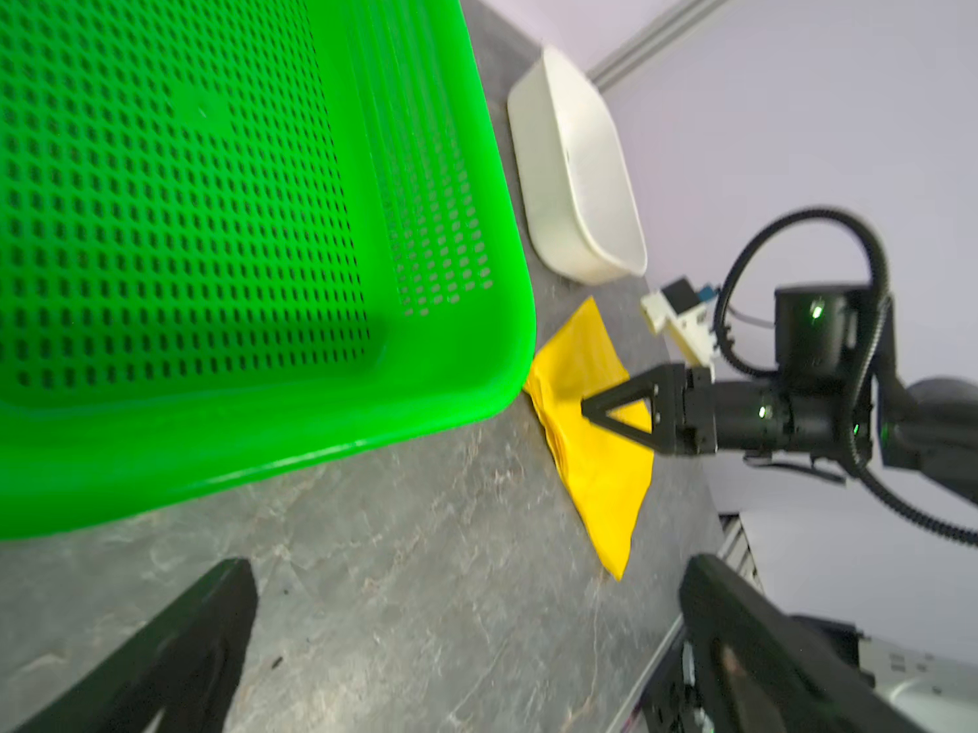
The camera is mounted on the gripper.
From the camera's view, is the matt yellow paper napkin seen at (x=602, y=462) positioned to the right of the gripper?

Yep.

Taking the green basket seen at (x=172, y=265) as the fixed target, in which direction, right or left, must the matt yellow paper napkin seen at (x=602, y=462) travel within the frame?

Left.

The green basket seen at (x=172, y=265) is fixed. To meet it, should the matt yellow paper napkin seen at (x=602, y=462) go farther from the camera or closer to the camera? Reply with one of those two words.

Closer.

